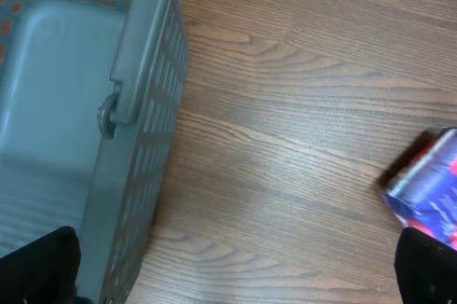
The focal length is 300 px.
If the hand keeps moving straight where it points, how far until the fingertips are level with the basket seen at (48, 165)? 28.2 cm.
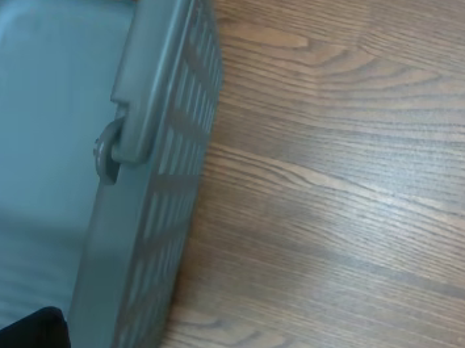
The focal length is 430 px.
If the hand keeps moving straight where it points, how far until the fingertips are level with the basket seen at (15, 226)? 28.0 cm.
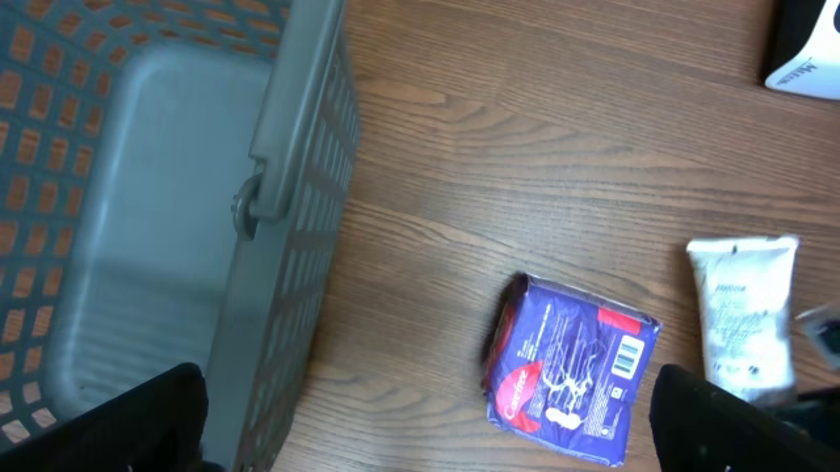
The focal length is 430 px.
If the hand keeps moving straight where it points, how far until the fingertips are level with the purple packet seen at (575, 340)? 20.5 cm.
